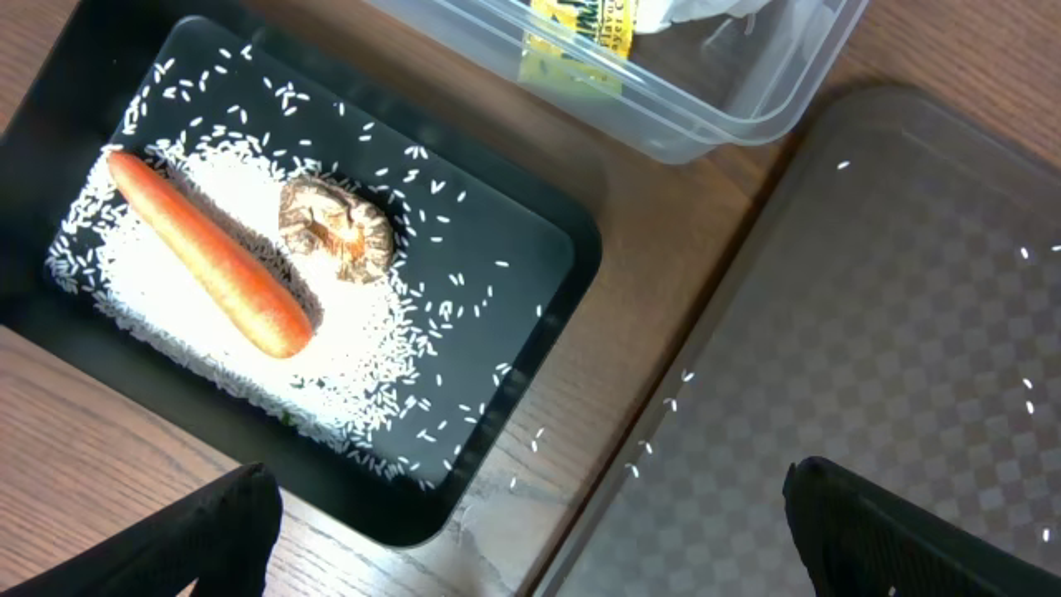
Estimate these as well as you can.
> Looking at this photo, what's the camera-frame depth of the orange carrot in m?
0.261 meters.
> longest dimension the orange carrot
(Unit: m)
0.139 meters.
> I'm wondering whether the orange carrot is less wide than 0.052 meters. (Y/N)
Y.
